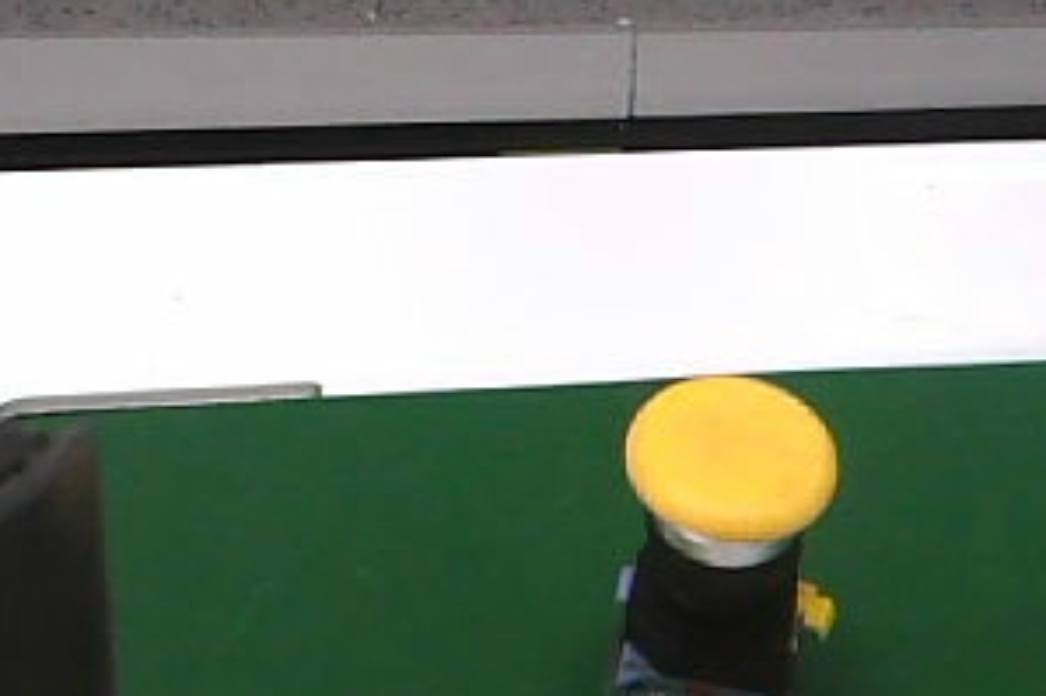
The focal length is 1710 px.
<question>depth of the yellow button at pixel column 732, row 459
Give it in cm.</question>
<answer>The camera depth at the yellow button at pixel column 732, row 459 is 31.5 cm.</answer>
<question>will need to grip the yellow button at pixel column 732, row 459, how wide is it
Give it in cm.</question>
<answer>Measured across, the yellow button at pixel column 732, row 459 comes to 3.8 cm.</answer>
